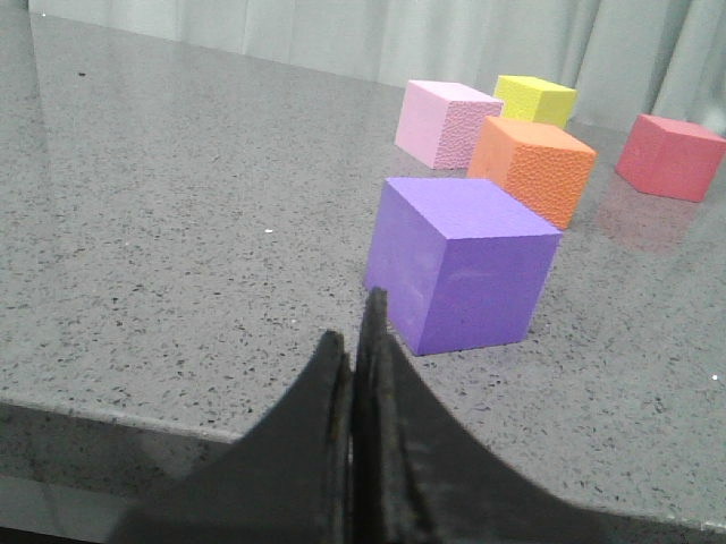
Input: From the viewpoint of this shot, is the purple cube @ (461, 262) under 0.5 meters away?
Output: Yes.
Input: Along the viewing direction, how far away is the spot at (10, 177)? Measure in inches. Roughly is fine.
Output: ~13 inches.
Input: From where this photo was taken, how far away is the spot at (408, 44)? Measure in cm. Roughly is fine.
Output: ~74 centimeters.
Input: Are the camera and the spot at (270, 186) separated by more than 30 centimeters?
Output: Yes.
